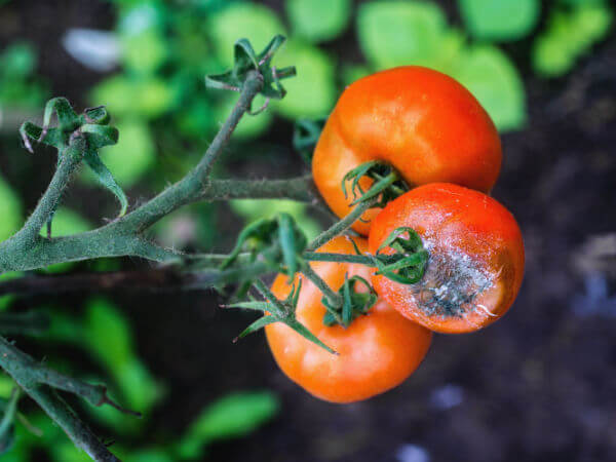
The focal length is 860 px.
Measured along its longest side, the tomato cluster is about 4 in.
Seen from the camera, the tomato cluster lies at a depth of 9 in.
